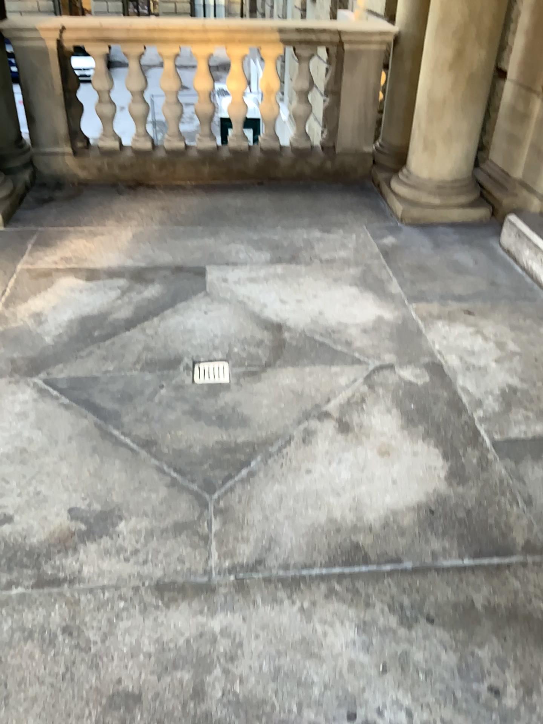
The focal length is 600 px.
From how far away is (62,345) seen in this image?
2604 millimetres

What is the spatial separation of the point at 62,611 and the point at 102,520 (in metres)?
0.31

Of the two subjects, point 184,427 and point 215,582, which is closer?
point 215,582

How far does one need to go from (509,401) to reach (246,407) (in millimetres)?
1025

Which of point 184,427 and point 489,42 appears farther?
point 489,42

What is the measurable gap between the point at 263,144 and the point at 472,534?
331 centimetres

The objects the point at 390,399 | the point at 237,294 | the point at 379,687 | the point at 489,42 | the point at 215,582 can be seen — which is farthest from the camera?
the point at 489,42

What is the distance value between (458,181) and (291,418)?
2314 millimetres

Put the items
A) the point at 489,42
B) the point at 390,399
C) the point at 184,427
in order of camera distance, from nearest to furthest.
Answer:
the point at 184,427 → the point at 390,399 → the point at 489,42

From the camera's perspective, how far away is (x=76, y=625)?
1.54 metres

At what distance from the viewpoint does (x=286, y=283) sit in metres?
3.13

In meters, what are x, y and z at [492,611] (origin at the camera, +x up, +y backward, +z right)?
(-0.68, -1.60, 0.59)

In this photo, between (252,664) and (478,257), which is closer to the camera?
(252,664)

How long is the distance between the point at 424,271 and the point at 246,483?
1.83m

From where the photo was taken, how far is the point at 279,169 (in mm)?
4387

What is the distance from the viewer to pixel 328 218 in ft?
12.7

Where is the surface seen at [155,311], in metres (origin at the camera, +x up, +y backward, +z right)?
(0.21, -2.87, -0.55)

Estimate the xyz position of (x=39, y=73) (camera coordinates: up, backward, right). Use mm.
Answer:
(1813, -3885, -1491)

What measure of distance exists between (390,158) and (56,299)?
8.41 feet

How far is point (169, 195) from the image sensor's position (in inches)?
165

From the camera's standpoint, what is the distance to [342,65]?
4059 millimetres

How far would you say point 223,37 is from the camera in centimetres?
390

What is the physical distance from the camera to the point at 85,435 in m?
2.14
